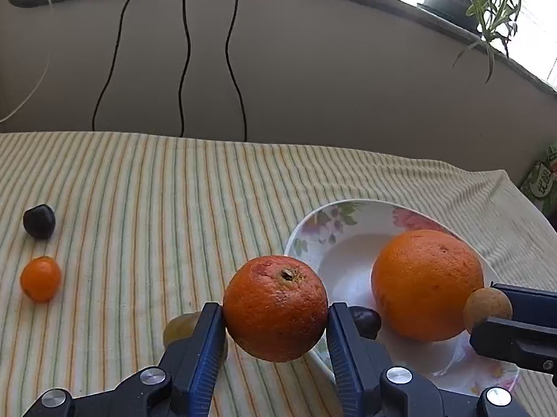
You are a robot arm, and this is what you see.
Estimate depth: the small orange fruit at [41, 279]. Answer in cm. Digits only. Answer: 15.8
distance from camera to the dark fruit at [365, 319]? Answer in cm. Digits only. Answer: 17.9
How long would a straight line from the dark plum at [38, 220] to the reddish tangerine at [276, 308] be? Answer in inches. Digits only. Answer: 7.2
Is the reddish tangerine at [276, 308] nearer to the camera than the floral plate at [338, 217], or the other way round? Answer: reddish tangerine
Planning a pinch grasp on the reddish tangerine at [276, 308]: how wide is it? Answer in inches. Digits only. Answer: 1.3
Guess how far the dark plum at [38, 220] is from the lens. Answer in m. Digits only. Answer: 0.187
